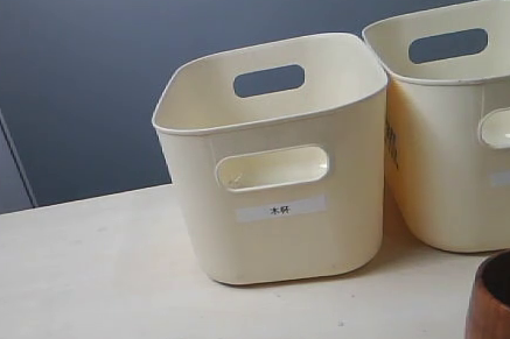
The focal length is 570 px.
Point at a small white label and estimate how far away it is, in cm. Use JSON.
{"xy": [311, 204], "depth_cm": 45.3}
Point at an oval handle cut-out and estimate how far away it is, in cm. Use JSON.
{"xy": [472, 41], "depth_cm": 63.7}
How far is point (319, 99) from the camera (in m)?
0.633
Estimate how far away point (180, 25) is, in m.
0.960
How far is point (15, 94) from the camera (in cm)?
101.6
